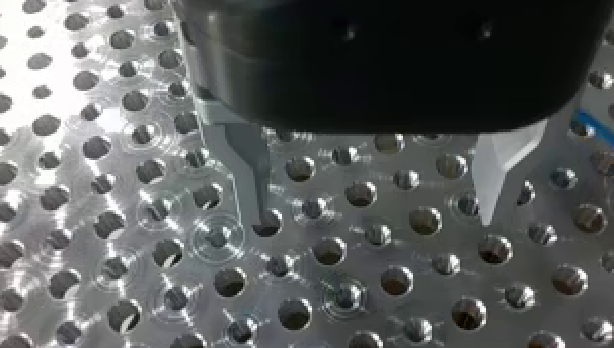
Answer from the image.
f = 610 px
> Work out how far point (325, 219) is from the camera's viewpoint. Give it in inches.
6.9 inches
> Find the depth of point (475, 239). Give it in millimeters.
169 millimeters
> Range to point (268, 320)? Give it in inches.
6.4 inches
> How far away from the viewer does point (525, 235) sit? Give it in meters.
0.168 meters
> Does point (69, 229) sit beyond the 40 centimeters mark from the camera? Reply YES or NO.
NO
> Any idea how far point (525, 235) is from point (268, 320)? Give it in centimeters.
7.4 centimeters
